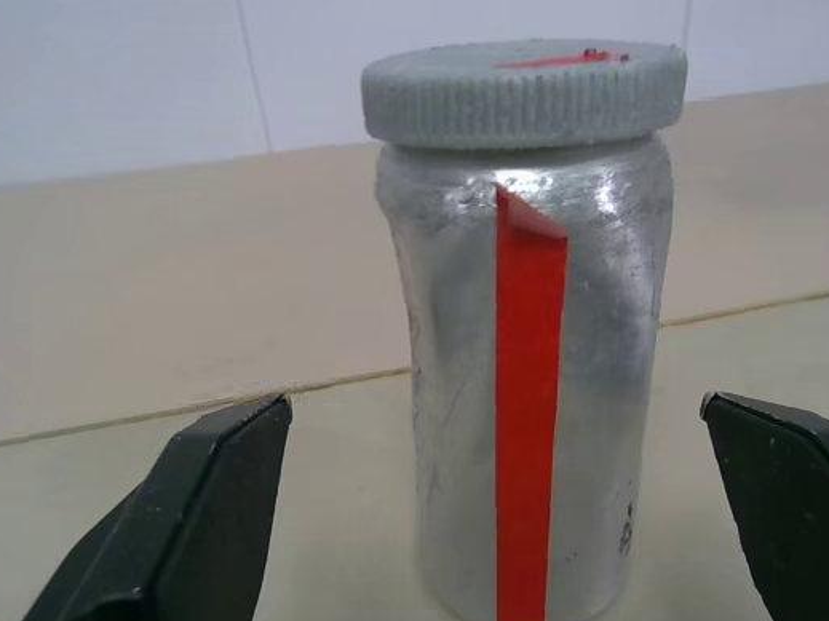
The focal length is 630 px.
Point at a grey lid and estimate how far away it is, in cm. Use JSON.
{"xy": [531, 93], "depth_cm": 8.4}
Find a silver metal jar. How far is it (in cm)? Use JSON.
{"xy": [588, 168], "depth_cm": 9.0}
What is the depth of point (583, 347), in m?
0.101
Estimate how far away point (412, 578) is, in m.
0.149
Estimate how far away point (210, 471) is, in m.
0.070
